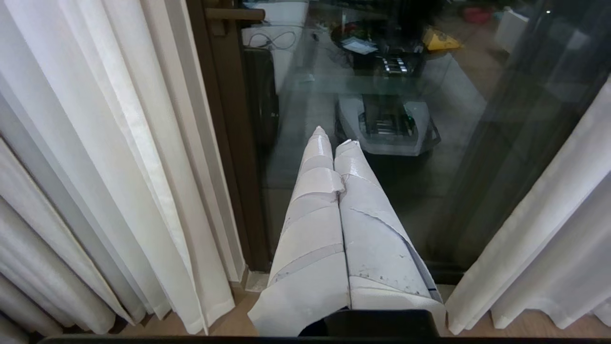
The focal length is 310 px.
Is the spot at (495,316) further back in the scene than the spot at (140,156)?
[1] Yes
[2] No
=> [1] Yes
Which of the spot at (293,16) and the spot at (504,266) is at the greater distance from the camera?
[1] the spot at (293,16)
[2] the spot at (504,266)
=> [2] the spot at (504,266)
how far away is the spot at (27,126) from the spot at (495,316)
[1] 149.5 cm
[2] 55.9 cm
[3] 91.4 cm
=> [1] 149.5 cm
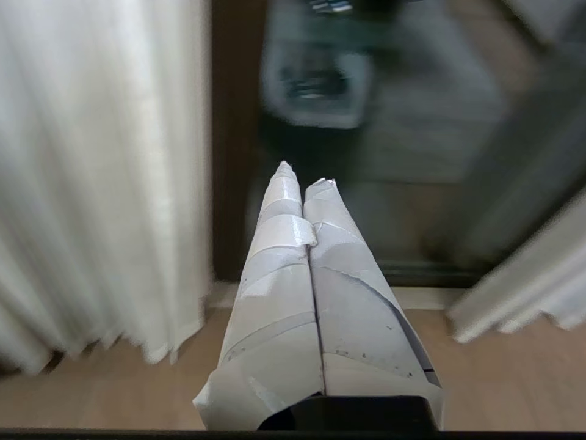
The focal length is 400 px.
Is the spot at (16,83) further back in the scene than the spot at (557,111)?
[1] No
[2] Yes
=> [1] No
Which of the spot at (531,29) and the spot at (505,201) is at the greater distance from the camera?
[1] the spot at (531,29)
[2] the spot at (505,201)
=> [2] the spot at (505,201)
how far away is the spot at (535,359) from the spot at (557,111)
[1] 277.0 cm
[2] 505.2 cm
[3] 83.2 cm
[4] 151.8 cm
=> [3] 83.2 cm
